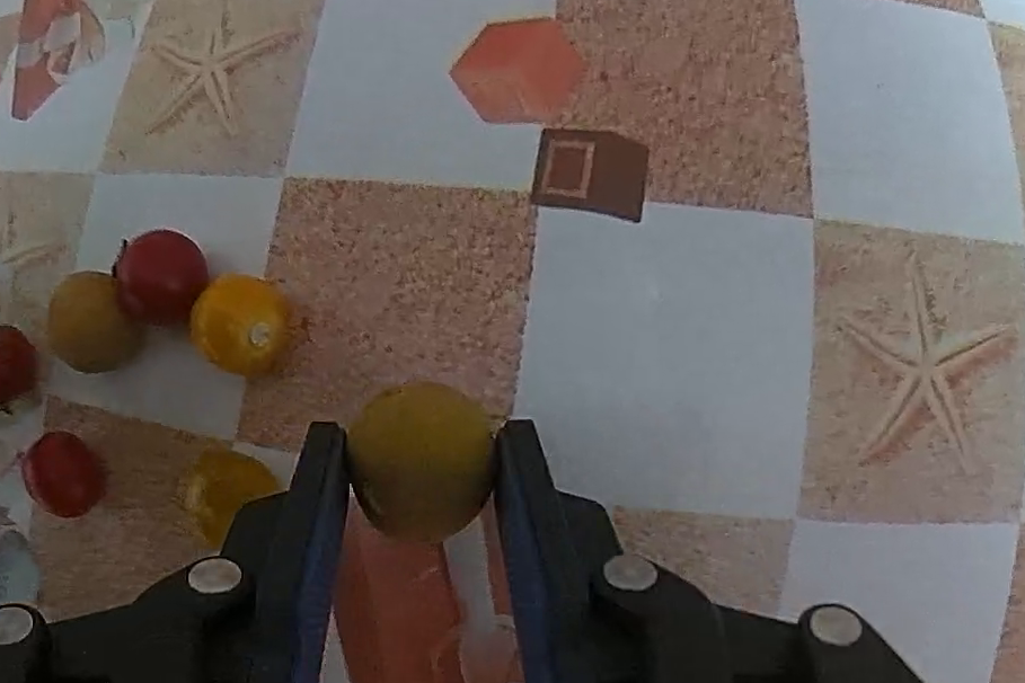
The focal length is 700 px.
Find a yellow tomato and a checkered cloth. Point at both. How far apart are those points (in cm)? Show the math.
Yellow tomato: pixel (421, 457), depth: about 10.5 cm
Checkered cloth: pixel (661, 291), depth: about 14.3 cm
Difference in the image plane: about 5.8 cm
Depth difference = 14.3 - 10.5 = 3.8 cm
Distance = sqrt(difference in the image plane^2 + depth difference^2) = sqrt(5.8^2 + 3.8^2) = 6.9 cm
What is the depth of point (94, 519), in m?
0.162
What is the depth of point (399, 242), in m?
0.161
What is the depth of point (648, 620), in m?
0.065
